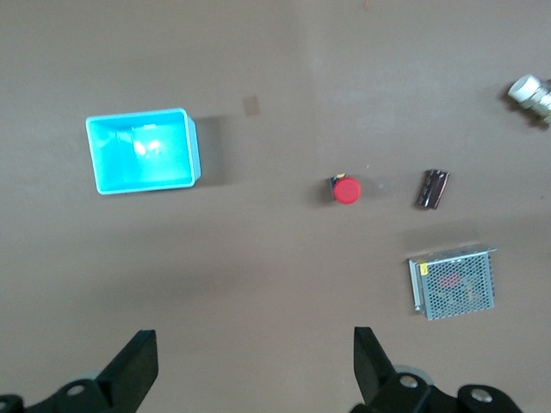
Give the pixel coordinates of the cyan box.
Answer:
(143, 150)

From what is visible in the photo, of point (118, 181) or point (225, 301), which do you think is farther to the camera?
point (225, 301)

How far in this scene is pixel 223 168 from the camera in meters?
0.545

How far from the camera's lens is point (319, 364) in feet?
1.961

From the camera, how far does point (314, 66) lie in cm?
51.7

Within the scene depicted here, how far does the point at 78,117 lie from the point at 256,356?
504 millimetres

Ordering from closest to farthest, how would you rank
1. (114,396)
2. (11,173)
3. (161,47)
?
(114,396) → (161,47) → (11,173)

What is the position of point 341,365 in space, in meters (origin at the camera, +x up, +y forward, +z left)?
(-0.279, 0.597, -0.114)

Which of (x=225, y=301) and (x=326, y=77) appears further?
(x=225, y=301)

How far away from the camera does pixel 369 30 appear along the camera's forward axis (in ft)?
1.663

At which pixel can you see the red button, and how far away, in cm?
(346, 190), 47.2 cm

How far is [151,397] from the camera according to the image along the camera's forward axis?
611 mm

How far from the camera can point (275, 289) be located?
57.7 centimetres

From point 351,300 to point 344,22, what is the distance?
450mm

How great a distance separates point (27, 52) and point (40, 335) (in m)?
0.479

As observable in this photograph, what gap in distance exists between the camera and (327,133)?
534 mm

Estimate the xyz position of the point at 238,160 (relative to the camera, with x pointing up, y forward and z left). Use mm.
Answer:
(81, 543, 64)

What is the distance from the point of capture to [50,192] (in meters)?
0.553

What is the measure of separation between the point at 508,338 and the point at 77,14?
35.13 inches
